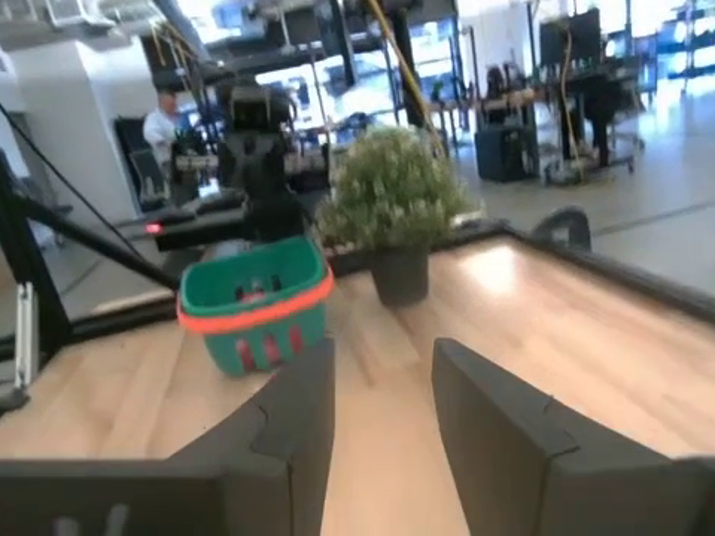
### Tell me the along-axis distance from the gripper's tips to the plant.
(1) 431 millimeters
(2) 251 millimeters
(1) 431 millimeters

### How far must I translate sideways so my jaws align with the plant?
(1) right: 43 millimeters
(2) left: 43 millimeters
(1) right: 43 millimeters

